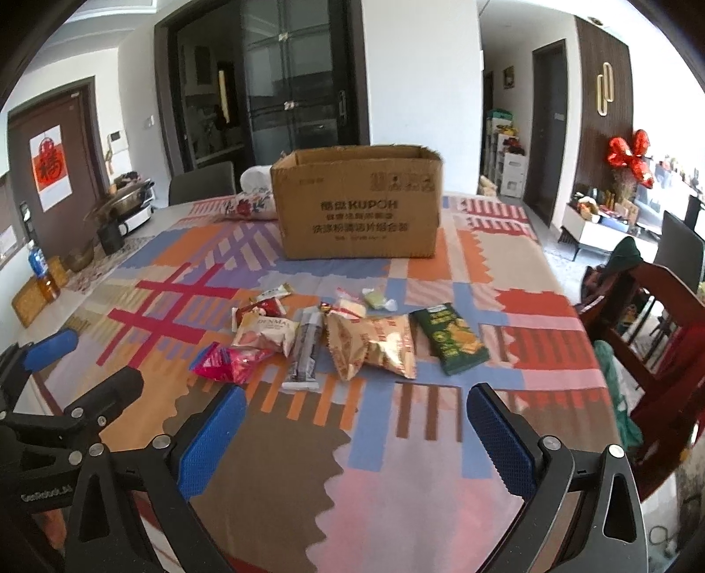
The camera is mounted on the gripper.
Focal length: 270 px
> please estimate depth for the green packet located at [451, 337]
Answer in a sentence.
Relative to the camera, the green packet located at [451, 337] sits at a depth of 25.9 cm.
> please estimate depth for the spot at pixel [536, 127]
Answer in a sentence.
Relative to the camera, the spot at pixel [536, 127] sits at a depth of 219.9 cm.
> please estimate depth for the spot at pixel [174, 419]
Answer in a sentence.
Relative to the camera, the spot at pixel [174, 419] sits at a depth of 20.6 cm.
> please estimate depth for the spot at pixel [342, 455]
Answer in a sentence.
Relative to the camera, the spot at pixel [342, 455] sits at a depth of 18.6 cm.
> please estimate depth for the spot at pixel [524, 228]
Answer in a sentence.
Relative to the camera, the spot at pixel [524, 228] sits at a depth of 49.5 cm.
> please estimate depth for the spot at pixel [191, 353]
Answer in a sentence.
Relative to the camera, the spot at pixel [191, 353] sits at a depth of 27.2 cm.
